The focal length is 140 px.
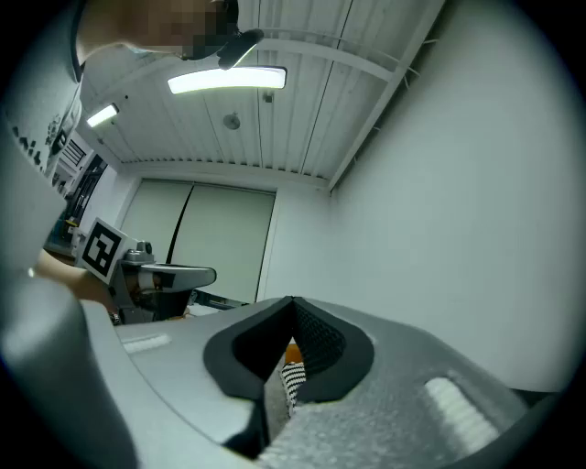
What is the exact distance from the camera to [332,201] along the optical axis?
2.299 meters

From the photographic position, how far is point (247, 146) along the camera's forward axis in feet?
6.020

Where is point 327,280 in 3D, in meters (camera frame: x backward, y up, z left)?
(-1.944, -0.715, -0.478)

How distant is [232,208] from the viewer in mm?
2237

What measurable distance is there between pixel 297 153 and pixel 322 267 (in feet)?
5.723

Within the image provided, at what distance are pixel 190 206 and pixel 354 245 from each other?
2.732m

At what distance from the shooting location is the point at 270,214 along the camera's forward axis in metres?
2.294

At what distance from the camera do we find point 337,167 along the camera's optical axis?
2053 mm

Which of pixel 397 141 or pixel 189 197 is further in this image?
pixel 189 197

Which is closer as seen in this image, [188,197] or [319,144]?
[319,144]

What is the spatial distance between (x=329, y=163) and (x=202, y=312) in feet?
9.592

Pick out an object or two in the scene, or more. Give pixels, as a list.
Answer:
- long light strip (227, 81)
- white slatted ceiling (301, 100)

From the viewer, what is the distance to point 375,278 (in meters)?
1.077

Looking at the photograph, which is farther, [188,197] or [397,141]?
[188,197]

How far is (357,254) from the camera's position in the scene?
4.720 ft

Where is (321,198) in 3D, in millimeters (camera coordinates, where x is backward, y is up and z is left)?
(-2344, 591, -470)

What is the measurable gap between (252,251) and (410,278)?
195.3 centimetres

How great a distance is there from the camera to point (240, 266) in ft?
6.510
